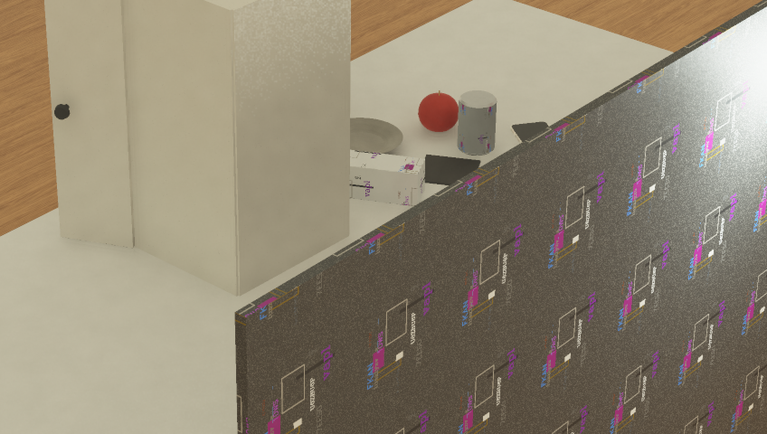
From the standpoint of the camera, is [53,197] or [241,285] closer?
[241,285]

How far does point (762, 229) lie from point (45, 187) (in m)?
2.040

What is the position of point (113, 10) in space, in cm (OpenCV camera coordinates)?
(-45.7, -35.0, 360.4)

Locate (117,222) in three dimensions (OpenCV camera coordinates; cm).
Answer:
(-47.6, 1.1, 381.0)

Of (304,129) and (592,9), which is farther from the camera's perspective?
(592,9)

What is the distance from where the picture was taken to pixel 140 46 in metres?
3.615

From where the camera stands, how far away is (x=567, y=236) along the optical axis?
3395 mm

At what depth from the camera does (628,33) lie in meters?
6.174

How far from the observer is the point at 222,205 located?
3625 millimetres

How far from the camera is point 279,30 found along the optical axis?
3535 mm

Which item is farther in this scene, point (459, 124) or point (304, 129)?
point (459, 124)

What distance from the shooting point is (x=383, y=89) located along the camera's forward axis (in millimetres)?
4417

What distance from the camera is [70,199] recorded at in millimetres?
3813

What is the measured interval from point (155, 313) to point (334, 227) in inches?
15.31

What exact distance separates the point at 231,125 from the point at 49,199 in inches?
71.55

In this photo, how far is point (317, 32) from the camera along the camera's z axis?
361.2 cm

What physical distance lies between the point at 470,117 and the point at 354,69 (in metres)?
0.461
